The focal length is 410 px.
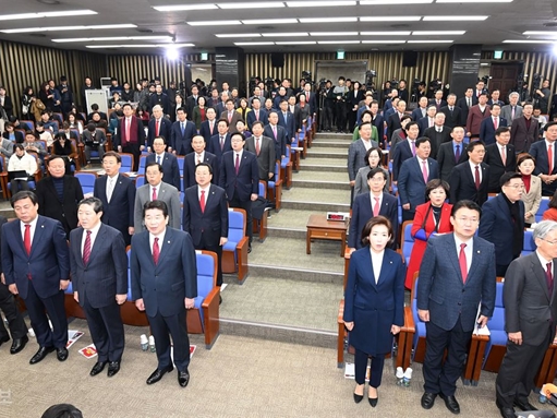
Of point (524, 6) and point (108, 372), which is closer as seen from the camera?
point (108, 372)

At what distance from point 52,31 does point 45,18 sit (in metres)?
2.10

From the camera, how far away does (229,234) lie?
15.9 ft

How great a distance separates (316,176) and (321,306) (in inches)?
155

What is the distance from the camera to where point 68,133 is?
950 cm

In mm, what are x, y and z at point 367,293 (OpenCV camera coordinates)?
(606, 567, 2726)

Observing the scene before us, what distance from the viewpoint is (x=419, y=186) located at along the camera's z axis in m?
4.55

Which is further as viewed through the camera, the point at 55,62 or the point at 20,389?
the point at 55,62

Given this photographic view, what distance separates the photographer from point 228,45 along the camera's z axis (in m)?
13.1

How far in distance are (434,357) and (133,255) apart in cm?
235

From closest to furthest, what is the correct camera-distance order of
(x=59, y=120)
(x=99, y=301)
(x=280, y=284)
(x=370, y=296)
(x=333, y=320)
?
(x=370, y=296) → (x=99, y=301) → (x=333, y=320) → (x=280, y=284) → (x=59, y=120)

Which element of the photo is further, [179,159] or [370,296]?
[179,159]

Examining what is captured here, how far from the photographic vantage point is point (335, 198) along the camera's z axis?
22.6 ft

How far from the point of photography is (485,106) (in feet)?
23.8

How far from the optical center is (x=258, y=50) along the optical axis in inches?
564

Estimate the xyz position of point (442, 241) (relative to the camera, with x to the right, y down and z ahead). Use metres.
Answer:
(1.11, 0.22, 2.71)

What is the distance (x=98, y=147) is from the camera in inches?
372

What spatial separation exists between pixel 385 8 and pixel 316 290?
5.05 metres

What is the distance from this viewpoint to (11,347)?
12.8 ft

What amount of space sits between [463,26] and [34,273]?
898 cm

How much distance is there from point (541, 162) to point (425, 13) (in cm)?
379

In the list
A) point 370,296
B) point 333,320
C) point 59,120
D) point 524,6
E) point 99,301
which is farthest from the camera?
point 59,120

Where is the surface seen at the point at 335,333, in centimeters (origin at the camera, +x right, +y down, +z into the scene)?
(53, 116, 379)
